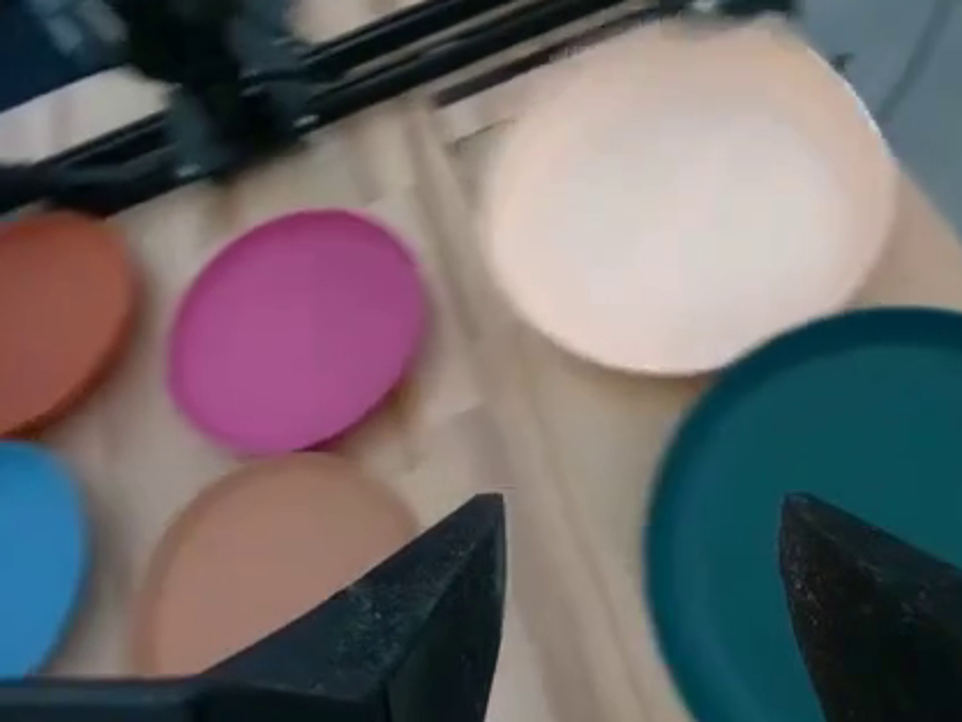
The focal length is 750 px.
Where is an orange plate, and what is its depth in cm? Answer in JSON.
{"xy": [19, 319], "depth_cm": 59.0}
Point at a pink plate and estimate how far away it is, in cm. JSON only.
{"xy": [296, 333], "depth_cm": 55.8}
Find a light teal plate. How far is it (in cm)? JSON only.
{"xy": [917, 414], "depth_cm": 29.9}
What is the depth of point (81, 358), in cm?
55.7
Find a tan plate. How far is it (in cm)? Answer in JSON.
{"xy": [690, 187], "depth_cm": 38.3}
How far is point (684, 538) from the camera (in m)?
0.287
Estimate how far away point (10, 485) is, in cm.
52.3
